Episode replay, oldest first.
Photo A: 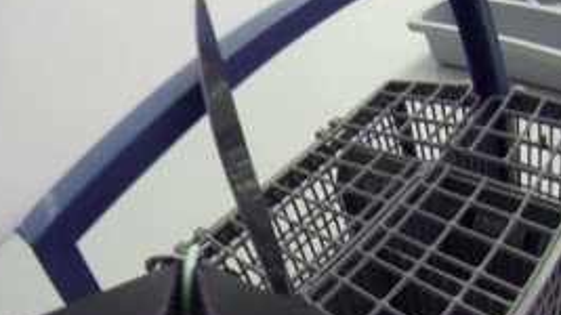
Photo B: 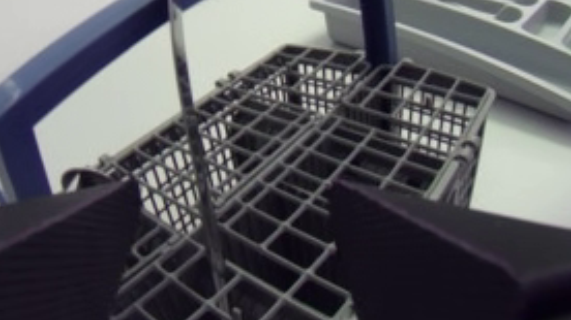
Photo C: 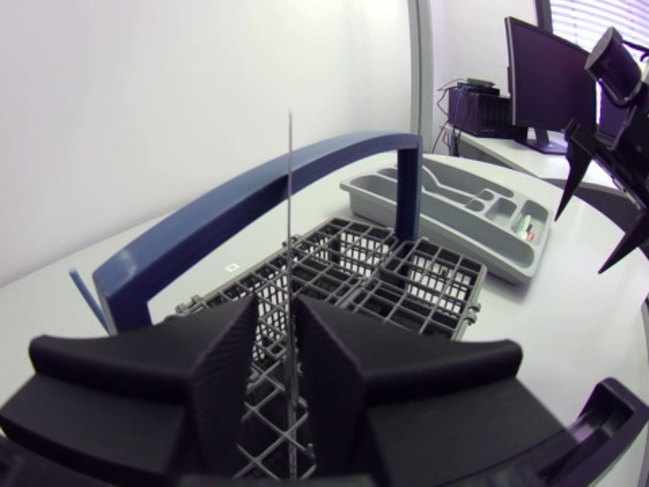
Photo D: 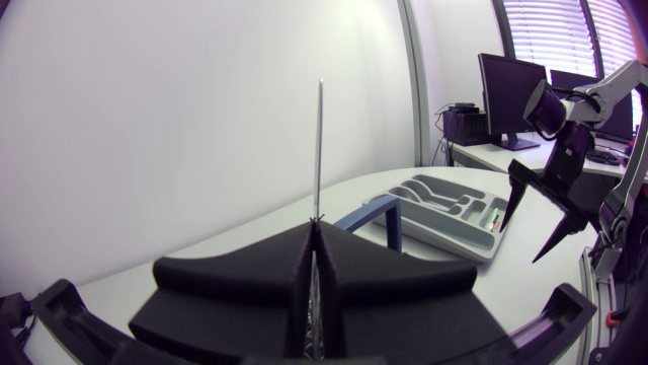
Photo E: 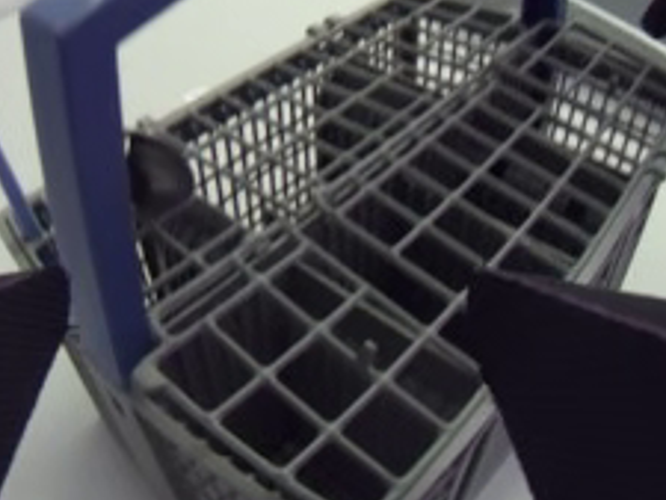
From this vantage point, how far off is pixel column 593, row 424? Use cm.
Its depth is about 7.8 cm.
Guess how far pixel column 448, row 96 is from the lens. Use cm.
Somewhere near 22.9 cm.
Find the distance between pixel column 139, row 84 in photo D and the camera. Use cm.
I'd estimate 43.3 cm.
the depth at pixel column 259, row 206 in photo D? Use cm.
About 72.5 cm.
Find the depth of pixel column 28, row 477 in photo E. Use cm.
About 25.3 cm from the camera.
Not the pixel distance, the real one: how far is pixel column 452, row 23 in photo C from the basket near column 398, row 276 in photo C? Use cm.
Around 219.8 cm.
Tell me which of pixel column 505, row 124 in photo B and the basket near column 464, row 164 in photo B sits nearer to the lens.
The basket near column 464, row 164 in photo B, it seems.
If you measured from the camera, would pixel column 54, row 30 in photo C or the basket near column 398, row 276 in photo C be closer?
The basket near column 398, row 276 in photo C, by the look of it.
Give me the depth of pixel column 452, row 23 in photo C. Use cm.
The camera is 157.1 cm from pixel column 452, row 23 in photo C.
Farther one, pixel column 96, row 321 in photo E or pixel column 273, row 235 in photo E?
That would be pixel column 273, row 235 in photo E.
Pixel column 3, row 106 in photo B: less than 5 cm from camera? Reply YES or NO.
NO
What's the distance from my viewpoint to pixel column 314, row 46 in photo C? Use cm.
I'd say 75.1 cm.
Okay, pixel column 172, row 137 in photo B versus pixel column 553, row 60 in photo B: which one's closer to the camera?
Pixel column 172, row 137 in photo B, it seems.
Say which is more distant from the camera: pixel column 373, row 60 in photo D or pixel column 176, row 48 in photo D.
Pixel column 373, row 60 in photo D is the farther one.
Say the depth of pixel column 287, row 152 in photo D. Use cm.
About 77.2 cm.
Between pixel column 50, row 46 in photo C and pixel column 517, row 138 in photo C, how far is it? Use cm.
I'd say 167.9 cm.
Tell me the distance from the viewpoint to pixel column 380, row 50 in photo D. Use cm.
Roughly 106.6 cm from the viewpoint.
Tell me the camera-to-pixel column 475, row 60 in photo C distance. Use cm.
About 161.9 cm.
